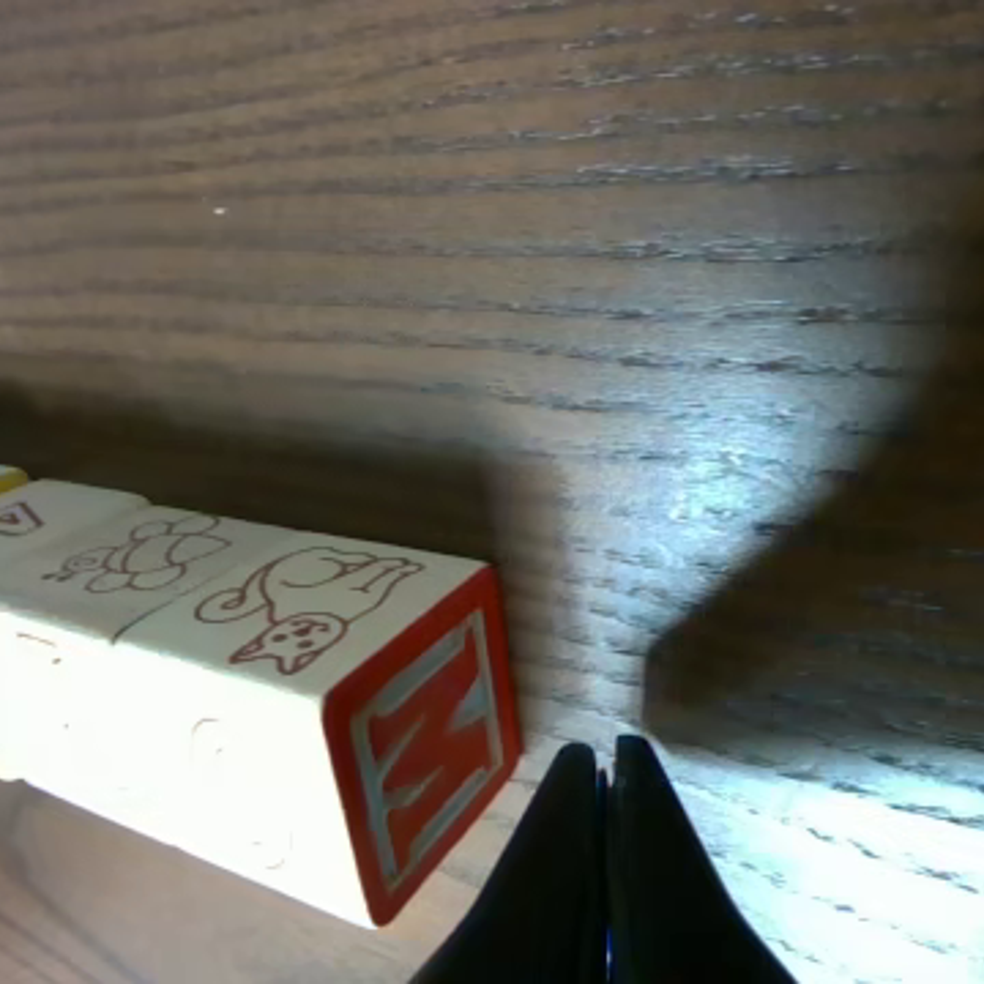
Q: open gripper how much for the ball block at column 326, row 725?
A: 4.0 centimeters.
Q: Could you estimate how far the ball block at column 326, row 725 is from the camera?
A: 8.3 centimeters.
